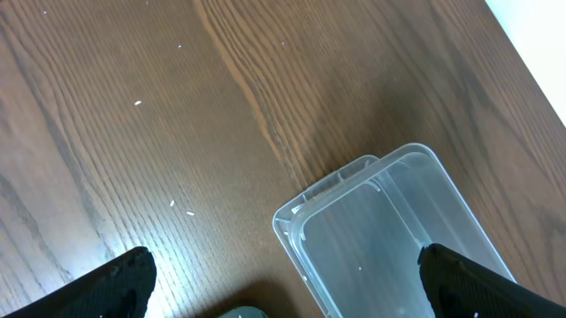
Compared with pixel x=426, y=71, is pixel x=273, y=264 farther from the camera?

No.

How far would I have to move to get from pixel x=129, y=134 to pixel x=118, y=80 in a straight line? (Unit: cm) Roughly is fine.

6 centimeters.

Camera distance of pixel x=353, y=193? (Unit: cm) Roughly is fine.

32 centimeters.

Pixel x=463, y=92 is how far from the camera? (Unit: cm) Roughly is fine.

36 centimeters.

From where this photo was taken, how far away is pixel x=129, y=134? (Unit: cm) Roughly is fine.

30 centimeters.

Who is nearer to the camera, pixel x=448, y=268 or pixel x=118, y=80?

Pixel x=448, y=268.

